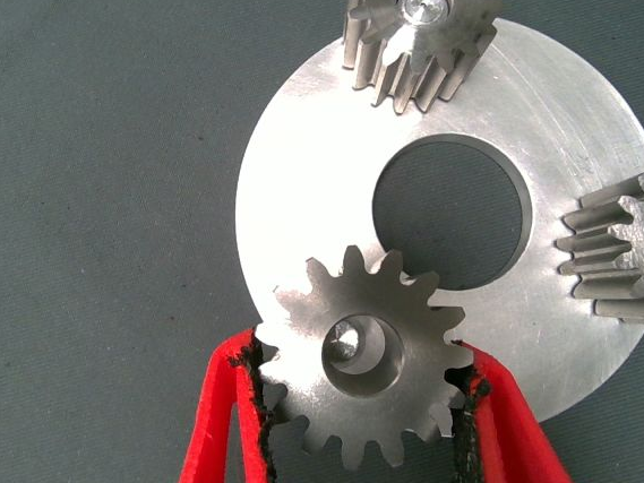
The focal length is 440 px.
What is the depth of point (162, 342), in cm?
14.0
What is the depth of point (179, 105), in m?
0.15
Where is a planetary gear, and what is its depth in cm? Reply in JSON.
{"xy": [616, 247], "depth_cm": 11.4}
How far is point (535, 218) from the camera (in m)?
0.14
